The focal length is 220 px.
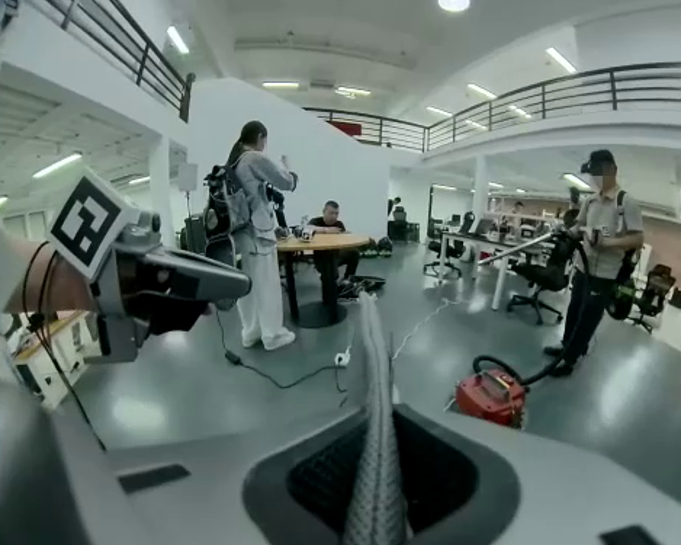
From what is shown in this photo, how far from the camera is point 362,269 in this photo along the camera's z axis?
377.8 centimetres

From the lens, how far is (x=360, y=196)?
438.6cm

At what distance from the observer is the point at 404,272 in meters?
3.575

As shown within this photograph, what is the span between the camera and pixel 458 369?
123.6 cm

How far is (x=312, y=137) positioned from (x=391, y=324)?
3.652 metres

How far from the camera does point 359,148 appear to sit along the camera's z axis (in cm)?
424.8

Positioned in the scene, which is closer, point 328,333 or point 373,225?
point 328,333

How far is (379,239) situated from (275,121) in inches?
120.74

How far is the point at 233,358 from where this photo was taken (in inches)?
59.27

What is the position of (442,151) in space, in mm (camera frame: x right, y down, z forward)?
(2506, -3236, 4988)

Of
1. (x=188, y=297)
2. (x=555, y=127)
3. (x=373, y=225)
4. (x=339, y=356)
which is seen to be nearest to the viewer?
(x=188, y=297)

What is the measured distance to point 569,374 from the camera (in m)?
0.941

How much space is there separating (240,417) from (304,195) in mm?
3538

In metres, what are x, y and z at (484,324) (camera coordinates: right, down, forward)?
(1.363, 0.488, 1.753)

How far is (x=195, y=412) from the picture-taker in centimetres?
107.5

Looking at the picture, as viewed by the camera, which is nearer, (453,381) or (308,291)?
(453,381)

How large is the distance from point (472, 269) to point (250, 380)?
13.209 feet

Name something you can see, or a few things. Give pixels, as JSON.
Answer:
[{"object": "dust bag", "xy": [372, 487]}]
